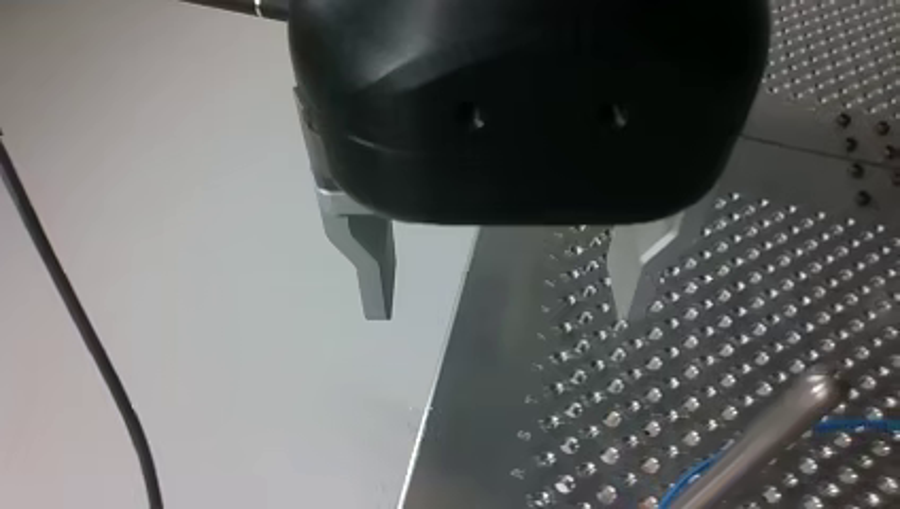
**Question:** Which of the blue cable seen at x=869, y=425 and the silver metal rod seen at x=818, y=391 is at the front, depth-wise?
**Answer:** The silver metal rod.

